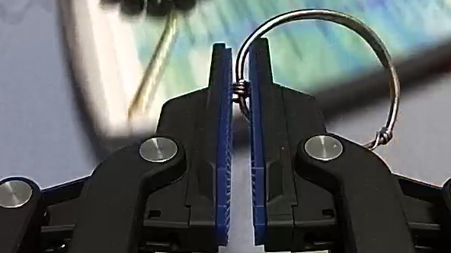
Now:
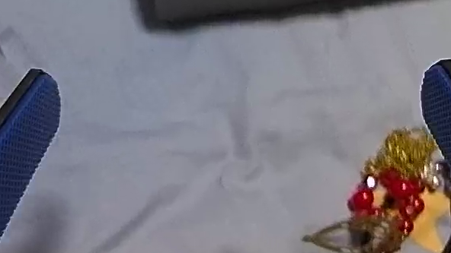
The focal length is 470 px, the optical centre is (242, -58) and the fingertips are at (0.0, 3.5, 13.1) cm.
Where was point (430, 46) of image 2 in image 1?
[432, 151]
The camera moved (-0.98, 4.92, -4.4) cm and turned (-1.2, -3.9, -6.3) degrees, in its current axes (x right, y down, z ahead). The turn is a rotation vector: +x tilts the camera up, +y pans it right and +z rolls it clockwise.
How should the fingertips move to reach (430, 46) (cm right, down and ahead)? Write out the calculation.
Same point in image 1: (432, 151)
Lens distortion: too large to triangulate
Depth by eye: about 23.5 cm
Right of the camera: about 10.1 cm
Down from the camera: about 5.6 cm
Offset = (right, down, depth) - fingertips = (10.1, 5.6, 23.5) - (0.0, 3.5, 13.1) = (10.1, 2.1, 10.4) cm
Is that point where the fingertips would close? no
